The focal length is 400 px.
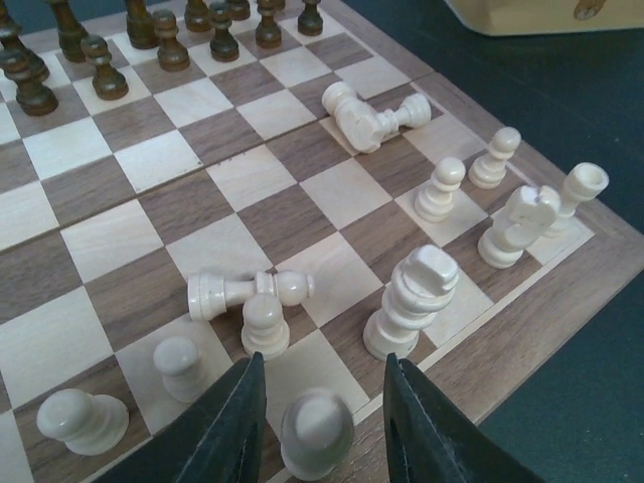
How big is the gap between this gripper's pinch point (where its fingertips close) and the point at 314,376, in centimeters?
3.6

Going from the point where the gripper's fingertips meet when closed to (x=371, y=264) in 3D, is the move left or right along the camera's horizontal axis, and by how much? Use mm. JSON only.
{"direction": "right", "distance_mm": 18}

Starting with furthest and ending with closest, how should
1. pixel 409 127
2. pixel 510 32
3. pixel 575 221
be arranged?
pixel 510 32, pixel 409 127, pixel 575 221

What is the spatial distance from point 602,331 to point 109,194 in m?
0.220

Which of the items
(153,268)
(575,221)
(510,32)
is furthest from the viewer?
(510,32)

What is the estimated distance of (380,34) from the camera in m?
0.244

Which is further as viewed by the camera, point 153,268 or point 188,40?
point 188,40

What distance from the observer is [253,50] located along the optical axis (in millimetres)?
225

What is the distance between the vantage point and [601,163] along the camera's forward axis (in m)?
0.232

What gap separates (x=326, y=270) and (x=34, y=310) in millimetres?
102

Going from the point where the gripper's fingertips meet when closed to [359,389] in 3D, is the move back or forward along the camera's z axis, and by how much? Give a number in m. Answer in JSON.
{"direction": "forward", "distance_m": 0.033}

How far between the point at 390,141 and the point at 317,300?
0.301ft

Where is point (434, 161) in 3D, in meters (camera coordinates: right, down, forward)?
(0.052, -0.039, 0.187)

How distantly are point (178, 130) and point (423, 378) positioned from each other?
160 mm

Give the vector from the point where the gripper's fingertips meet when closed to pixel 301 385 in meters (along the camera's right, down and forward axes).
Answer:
(-0.008, 0.013, 0.032)

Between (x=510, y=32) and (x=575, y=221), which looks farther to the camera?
(x=510, y=32)

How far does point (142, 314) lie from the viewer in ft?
0.447

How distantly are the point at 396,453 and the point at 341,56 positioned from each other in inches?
8.31

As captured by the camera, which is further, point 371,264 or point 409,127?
point 409,127

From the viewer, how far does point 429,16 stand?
1.017 feet

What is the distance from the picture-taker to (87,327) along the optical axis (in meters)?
0.132

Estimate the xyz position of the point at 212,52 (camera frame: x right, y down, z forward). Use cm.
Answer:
(-6.1, -10.5, 21.5)

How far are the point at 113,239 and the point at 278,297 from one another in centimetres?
7.1

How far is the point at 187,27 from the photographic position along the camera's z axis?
232mm

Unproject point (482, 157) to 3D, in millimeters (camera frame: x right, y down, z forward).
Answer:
(72, -39, 178)

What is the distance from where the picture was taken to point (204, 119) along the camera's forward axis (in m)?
0.191

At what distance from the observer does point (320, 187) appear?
173 mm
